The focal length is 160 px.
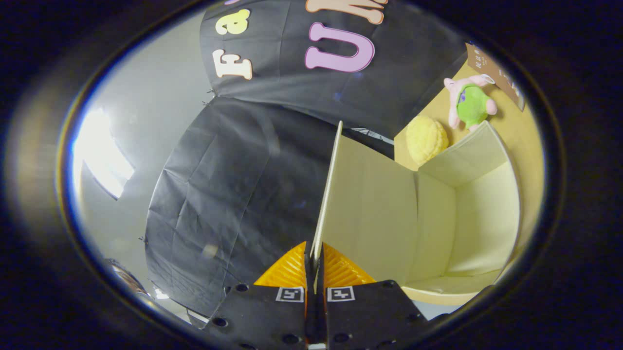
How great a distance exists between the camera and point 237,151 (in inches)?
30.78

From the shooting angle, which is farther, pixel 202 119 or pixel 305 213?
pixel 202 119

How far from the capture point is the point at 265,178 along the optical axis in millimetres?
753

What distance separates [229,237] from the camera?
64.1 centimetres

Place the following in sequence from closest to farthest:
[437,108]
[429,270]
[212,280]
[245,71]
[429,270] < [437,108] < [212,280] < [245,71]

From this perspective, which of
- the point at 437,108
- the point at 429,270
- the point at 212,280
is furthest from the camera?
the point at 212,280

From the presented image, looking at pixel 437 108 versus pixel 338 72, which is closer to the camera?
pixel 437 108

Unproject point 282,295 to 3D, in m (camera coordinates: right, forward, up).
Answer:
(-0.018, 0.063, -0.070)

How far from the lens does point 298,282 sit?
0.082 m

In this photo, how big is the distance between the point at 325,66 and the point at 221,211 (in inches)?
37.22

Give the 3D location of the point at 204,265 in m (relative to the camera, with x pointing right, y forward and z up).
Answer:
(-0.575, 0.564, -0.501)

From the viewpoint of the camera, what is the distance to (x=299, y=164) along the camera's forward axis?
79.4 cm

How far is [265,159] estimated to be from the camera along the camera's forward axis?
78.4 centimetres

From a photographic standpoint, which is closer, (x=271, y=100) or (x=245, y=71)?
(x=245, y=71)

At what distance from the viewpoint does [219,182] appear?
720mm

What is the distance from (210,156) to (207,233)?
48.2 cm

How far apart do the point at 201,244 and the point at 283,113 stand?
985 millimetres

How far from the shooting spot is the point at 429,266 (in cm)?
19.2

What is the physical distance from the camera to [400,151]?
0.730 metres

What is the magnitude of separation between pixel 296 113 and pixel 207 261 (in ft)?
3.611

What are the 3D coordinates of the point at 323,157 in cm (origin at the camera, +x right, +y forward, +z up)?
(4.3, 82.0, 14.3)

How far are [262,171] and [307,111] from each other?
504 mm

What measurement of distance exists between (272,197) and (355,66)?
2.649ft
